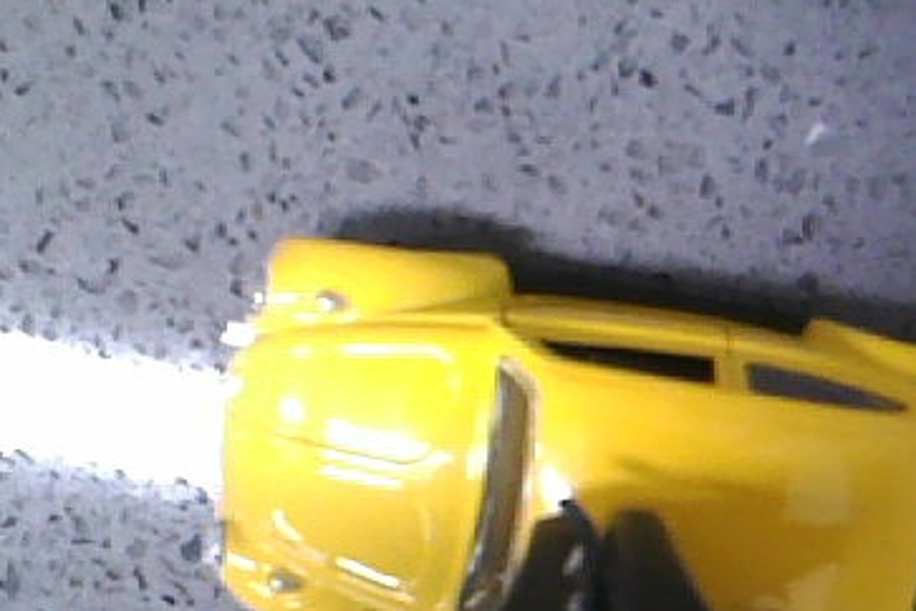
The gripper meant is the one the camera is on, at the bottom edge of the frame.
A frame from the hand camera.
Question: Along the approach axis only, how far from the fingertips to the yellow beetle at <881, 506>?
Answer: approx. 1.4 centimetres

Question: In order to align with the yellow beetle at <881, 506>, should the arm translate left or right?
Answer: right

